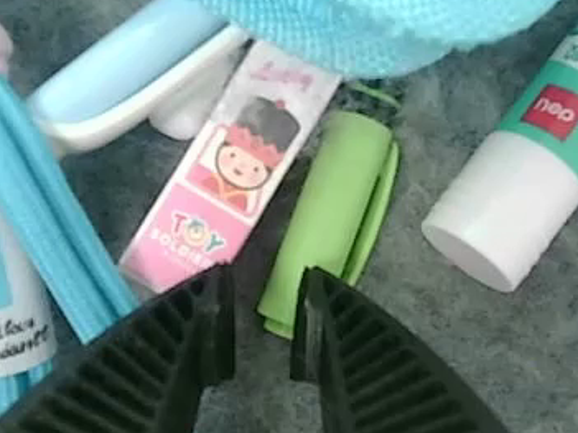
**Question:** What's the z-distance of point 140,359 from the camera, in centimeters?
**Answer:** approx. 10.4 cm

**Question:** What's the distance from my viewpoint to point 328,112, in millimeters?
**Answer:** approx. 136 mm

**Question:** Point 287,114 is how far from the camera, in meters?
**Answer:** approx. 0.122 m

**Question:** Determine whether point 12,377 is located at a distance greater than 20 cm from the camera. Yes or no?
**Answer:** no

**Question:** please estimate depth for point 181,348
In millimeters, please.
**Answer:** approx. 105 mm

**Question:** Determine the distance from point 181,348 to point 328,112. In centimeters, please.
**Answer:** approx. 5.4 cm

